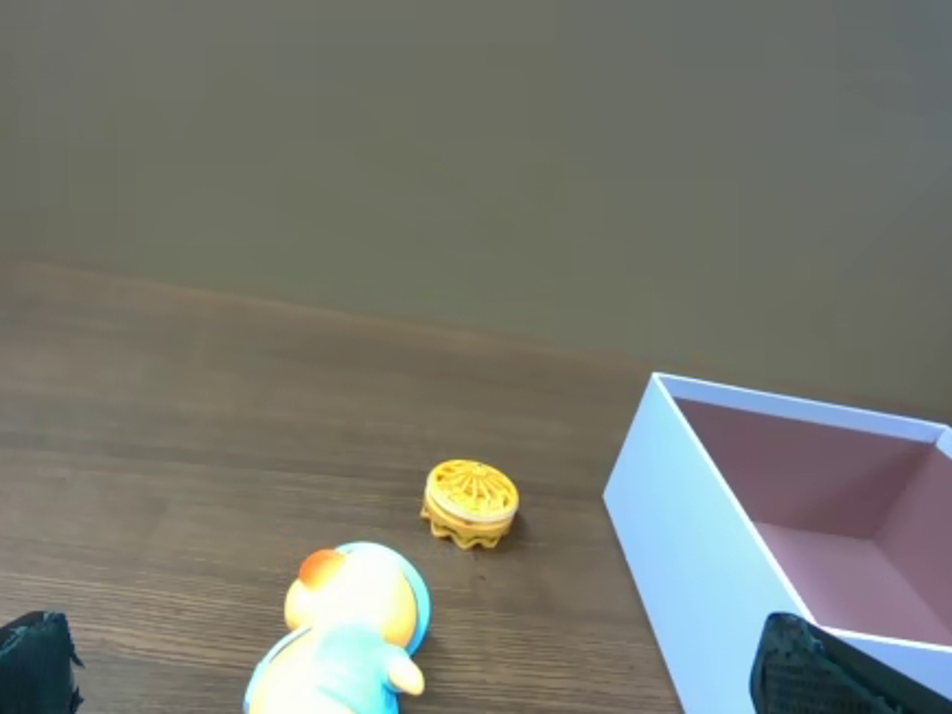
**Question:** Is the yellow spoked wheel toy at (x=471, y=493) positioned to the left or right of the gripper in this frame?
**Answer:** I'd say right.

**Question:** tcp to the yellow spoked wheel toy at (x=471, y=493) along the approach axis, how far
A rough figure will do.
**Answer:** About 251 mm along the axis.

